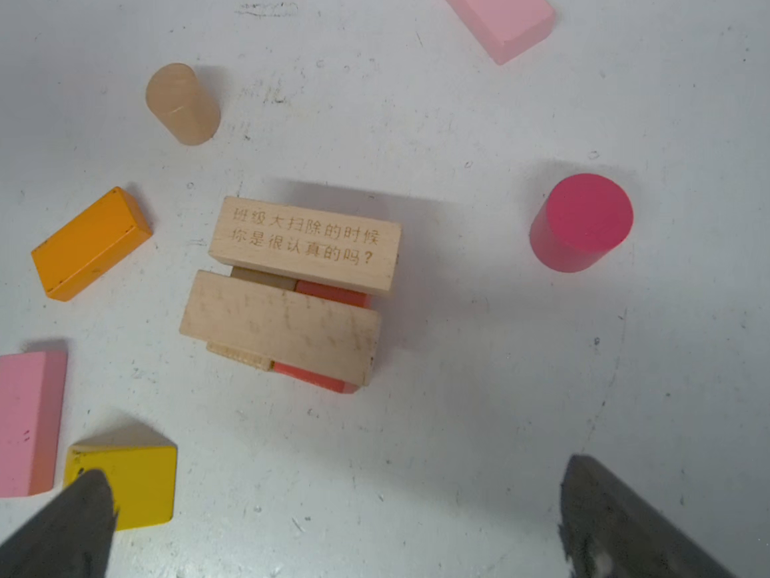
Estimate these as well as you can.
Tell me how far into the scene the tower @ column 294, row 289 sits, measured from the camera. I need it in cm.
~18.1cm
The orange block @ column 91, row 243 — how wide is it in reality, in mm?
~31mm
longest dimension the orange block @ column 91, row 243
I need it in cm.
~6.1cm
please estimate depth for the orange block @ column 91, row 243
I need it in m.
~0.226m
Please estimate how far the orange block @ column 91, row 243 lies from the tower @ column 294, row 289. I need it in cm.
~11.7cm
